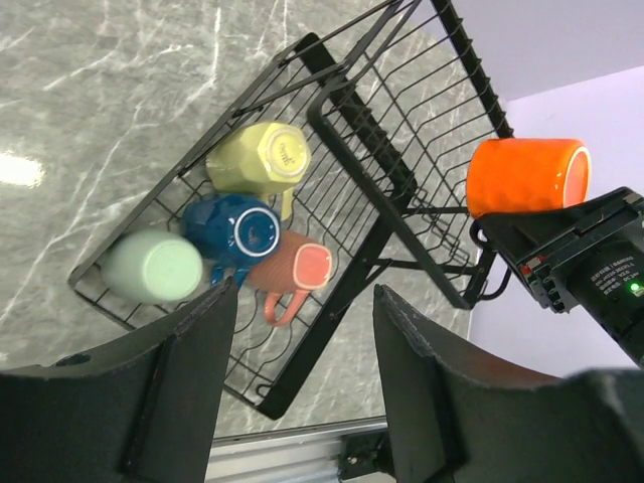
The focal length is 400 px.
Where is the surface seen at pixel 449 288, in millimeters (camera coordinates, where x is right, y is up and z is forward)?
(126, -43, 384)

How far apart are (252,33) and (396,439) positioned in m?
0.538

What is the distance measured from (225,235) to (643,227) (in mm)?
332

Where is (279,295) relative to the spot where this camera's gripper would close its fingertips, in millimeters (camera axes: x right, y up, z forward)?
(-45, -45, 333)

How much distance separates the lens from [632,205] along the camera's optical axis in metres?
0.279

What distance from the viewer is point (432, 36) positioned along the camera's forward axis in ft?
2.431

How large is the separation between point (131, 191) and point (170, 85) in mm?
133

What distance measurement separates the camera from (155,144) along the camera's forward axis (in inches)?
17.58

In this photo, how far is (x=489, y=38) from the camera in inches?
29.03

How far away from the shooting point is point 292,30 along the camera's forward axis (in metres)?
0.553

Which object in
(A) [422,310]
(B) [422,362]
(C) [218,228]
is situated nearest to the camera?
(B) [422,362]

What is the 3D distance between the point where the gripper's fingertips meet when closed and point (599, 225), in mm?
257

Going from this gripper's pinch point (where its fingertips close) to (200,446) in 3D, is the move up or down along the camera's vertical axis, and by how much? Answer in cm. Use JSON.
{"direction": "down", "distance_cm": 3.7}

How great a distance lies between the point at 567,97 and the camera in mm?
824

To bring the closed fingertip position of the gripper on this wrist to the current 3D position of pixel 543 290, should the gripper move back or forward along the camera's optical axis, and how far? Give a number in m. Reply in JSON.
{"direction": "forward", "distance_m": 0.164}

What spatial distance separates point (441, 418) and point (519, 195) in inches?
13.34

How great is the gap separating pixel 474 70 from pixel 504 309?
1.961 ft

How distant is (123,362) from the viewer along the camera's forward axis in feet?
0.239

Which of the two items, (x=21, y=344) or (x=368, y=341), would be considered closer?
(x=21, y=344)

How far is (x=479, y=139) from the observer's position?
2.791 feet

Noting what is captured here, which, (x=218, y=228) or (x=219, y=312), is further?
(x=218, y=228)

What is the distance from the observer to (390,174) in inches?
25.10

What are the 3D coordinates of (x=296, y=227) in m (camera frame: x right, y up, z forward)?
(-0.034, 0.023, 0.562)

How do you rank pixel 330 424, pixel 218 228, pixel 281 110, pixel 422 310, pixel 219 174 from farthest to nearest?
1. pixel 422 310
2. pixel 330 424
3. pixel 281 110
4. pixel 219 174
5. pixel 218 228

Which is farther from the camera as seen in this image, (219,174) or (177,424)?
(219,174)

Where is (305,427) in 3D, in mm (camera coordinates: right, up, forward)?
(-23, -274, 588)

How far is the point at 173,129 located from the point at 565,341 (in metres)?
0.777
